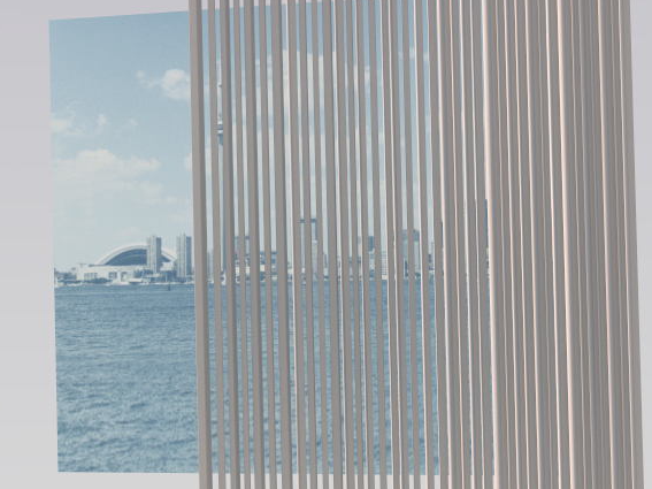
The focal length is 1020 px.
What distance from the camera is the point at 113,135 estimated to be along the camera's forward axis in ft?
107

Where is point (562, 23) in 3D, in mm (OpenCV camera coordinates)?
(545, -511, 2451)

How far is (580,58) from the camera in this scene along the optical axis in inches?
96.1

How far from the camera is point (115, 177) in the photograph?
3242cm

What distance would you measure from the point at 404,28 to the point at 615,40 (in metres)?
0.57

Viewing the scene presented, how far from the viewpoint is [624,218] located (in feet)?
8.31

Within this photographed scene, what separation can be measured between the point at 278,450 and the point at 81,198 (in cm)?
1024

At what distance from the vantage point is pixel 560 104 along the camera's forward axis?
2476 millimetres

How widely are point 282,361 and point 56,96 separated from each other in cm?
3216

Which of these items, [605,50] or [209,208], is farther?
[209,208]

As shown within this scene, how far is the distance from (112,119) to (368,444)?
31.4 metres

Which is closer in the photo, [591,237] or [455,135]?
[455,135]

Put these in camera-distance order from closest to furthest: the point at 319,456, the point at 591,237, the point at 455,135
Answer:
1. the point at 455,135
2. the point at 591,237
3. the point at 319,456

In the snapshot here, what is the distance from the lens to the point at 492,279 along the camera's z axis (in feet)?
7.70

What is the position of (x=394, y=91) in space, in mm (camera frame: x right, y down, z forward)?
(146, -328, 2225)

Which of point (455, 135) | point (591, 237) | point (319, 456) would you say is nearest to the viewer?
point (455, 135)

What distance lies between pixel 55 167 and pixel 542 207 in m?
31.7

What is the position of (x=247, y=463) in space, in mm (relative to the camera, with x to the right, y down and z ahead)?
(-157, 438, 2029)

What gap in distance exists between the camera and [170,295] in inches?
1266

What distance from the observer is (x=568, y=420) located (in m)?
2.38

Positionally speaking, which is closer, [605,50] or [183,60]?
[605,50]

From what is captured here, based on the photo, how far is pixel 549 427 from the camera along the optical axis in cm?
235

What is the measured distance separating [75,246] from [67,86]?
5.20 meters
